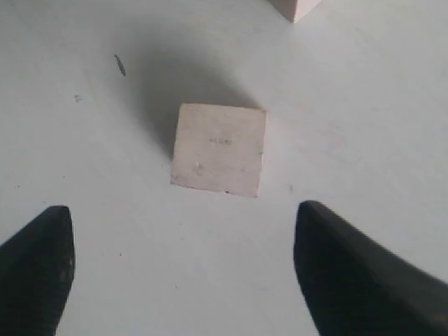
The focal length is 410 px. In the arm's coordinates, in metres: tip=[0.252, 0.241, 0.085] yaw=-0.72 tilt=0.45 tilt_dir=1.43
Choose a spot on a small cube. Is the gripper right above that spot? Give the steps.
Small cube: at (218, 152)
Spot straight below the gripper: (215, 199)
Error right in the picture ≈ 0.001 m
Error up in the picture ≈ 0.021 m
Picture right, in the arm's axes = (cos(yaw), sin(yaw)) = (cos(-0.72), sin(-0.72)) = (0.752, -0.659)
Picture up, in the arm's axes = (-sin(yaw), cos(yaw)) = (0.659, 0.752)
Move = error right * picture right + error up * picture up = 0.001 * (0.752, -0.659) + 0.021 * (0.659, 0.752) = (0.015, 0.015) m
Target = tip + move = (0.252, 0.241) + (0.015, 0.015) = (0.267, 0.256) m
Length of the move = sqrt(0.015^2 + 0.015^2) = 0.021 m
Lined up (within 0.02 m)? 0.021 >= 0.02, so no
